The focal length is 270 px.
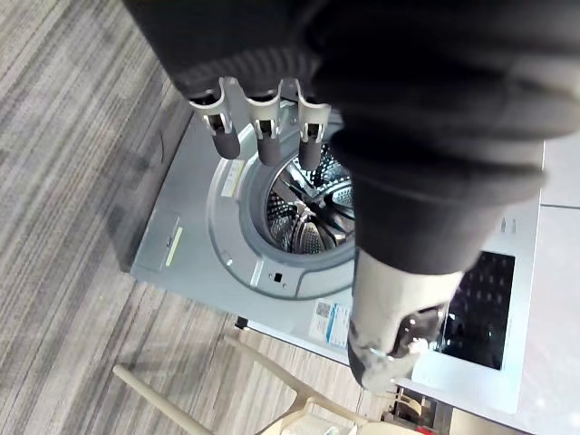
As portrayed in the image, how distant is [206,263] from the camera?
561mm

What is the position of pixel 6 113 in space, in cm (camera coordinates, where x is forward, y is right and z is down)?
(46.8, -51.1, -19.7)

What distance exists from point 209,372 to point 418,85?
110.4cm

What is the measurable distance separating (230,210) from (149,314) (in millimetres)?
410

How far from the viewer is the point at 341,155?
6.8cm

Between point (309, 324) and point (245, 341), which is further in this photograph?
point (245, 341)

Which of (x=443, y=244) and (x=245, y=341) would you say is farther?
(x=245, y=341)

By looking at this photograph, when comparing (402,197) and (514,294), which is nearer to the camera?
(402,197)

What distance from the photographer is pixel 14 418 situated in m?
0.522

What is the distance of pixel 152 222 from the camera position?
66.5 cm

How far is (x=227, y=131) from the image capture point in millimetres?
151

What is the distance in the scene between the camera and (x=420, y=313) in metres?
0.098

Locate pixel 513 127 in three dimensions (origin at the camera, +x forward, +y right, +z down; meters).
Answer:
(0.045, 0.036, -0.016)

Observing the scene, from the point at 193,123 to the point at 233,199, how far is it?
11.16 inches

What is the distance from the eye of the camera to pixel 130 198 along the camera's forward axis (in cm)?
65.9

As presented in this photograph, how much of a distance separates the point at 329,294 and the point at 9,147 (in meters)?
0.615

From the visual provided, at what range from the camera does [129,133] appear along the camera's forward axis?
0.636 meters

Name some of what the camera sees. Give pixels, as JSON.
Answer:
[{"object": "drum", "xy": [304, 213]}]
